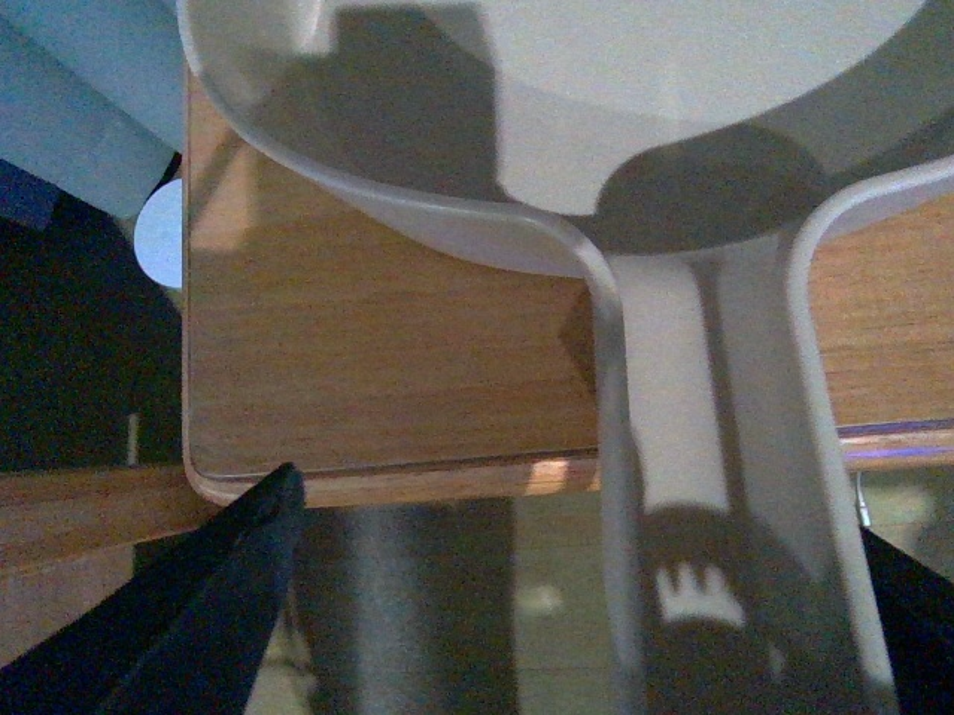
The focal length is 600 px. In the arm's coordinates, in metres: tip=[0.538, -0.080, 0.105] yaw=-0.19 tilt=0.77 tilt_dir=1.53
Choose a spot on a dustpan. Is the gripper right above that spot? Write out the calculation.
Dustpan: pixel (596, 105)
Going straight down, the gripper lands at: (537, 497)
Offset right in the picture ≈ 0.019 m
Offset up in the picture ≈ 0.108 m
Picture right, in the arm's axes = (cos(yaw), sin(yaw)) = (cos(-0.19), sin(-0.19)) = (0.982, -0.189)
Picture up, in the arm's axes = (-sin(yaw), cos(yaw)) = (0.189, 0.982)
Move = offset right × picture right + offset up × picture up = 0.019 × (0.982, -0.189) + 0.108 × (0.189, 0.982) = (0.039, 0.102) m
New position = tip + move = (0.538, -0.080) + (0.039, 0.102) = (0.577, 0.022) m
Distance to move = √(0.039² + 0.102²) = 0.109 m
Lined up (within 0.02 m)? 0.109 ≥ 0.02, so no
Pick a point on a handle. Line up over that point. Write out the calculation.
Handle: pixel (701, 447)
Going straight down, the gripper lands at: (537, 497)
Offset right in the picture ≈ 0.028 m
Offset up in the picture ≈ 0.006 m
Picture right, in the arm's axes = (cos(yaw), sin(yaw)) = (cos(-0.19), sin(-0.19)) = (0.982, -0.189)
Picture up, in the arm's axes = (-sin(yaw), cos(yaw)) = (0.189, 0.982)
Move = offset right × picture right + offset up × picture up = 0.028 × (0.982, -0.189) + 0.006 × (0.189, 0.982) = (0.029, 0.001) m
New position = tip + move = (0.538, -0.080) + (0.029, 0.001) = (0.567, -0.079) m
Distance to move = √(0.029² + 0.001²) = 0.029 m
Already lined up (within 0.02 m)? 0.029 ≥ 0.02, so no
